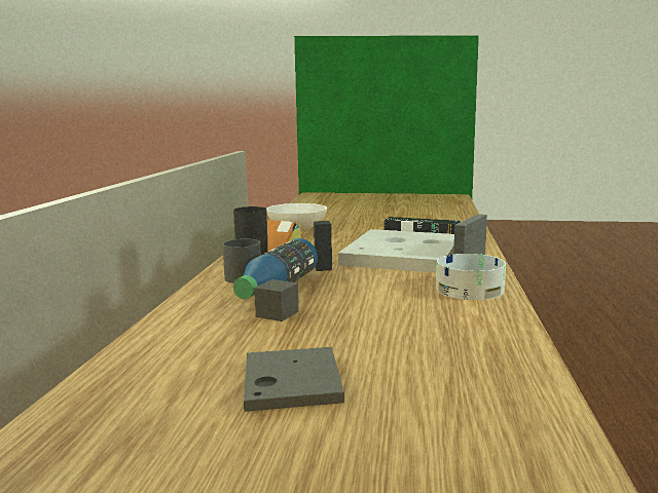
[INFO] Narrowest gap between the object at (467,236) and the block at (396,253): 0.013 metres
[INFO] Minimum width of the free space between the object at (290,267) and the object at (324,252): 0.019 metres
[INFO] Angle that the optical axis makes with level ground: 14°
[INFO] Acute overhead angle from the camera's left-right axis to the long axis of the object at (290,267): 68°
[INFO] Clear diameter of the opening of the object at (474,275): 0.098 metres
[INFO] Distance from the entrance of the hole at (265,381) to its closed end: 0.005 metres
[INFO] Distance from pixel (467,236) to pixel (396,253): 0.125 metres
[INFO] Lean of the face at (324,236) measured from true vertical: 0°
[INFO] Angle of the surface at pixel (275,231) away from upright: 53°
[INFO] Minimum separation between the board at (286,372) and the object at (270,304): 0.117 metres
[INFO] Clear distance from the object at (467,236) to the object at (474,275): 0.036 metres
